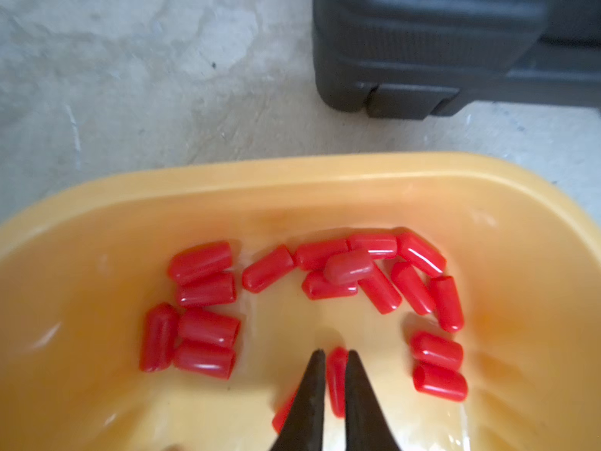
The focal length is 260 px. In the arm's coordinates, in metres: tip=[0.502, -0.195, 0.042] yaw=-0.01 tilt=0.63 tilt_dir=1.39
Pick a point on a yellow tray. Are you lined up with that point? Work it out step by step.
Yellow tray: pixel (560, 367)
Where the gripper would land if it went straight down: (332, 351)
Error right in the picture ≈ 0.061 m
Error up in the picture ≈ 0.009 m (measured in the arm's xy plane; from this camera angle, the point appears below the landing spot)
Picture right, in the arm's axes = (cos(yaw), sin(yaw)) = (cos(-0.01), sin(-0.01)) = (1.000, -0.010)
Picture up, in the arm's axes = (-sin(yaw), cos(yaw)) = (0.010, 1.000)
Move = error right · picture right + error up · picture up = 0.061 · (1.000, -0.010) + 0.009 · (0.010, 1.000) = (0.061, 0.008) m
Goal = tip + move = (0.502, -0.195) + (0.061, 0.008) = (0.563, -0.187) m
Length of the move = √(0.061² + 0.008²) = 0.062 m
Lined up (within 0.02 m)? 0.062 ≥ 0.02, so no
